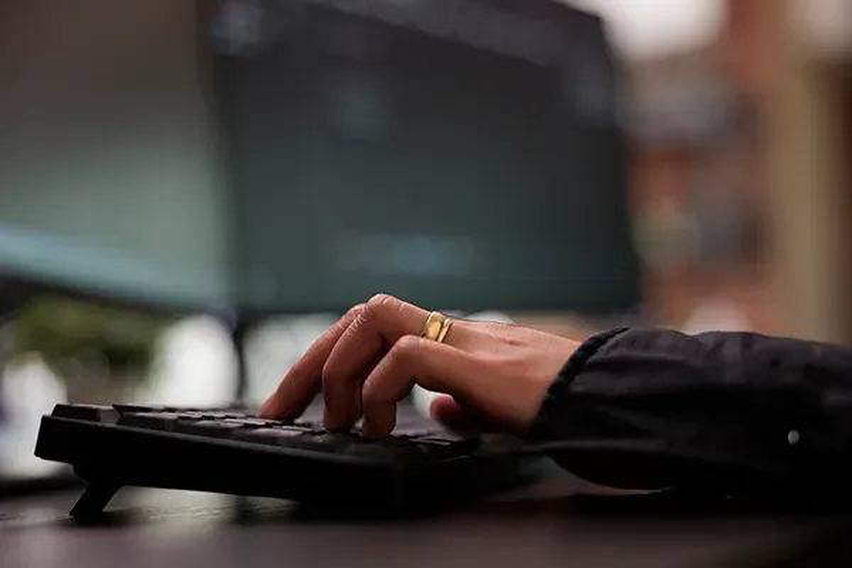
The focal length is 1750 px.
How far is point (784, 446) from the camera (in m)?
0.780
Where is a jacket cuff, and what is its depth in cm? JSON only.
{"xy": [567, 381], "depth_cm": 80.3}
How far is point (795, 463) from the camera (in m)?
0.781
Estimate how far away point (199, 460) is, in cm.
77.1
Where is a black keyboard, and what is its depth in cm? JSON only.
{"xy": [274, 456], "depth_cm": 76.3}
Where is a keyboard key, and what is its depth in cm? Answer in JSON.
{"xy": [270, 436], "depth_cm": 77.0}
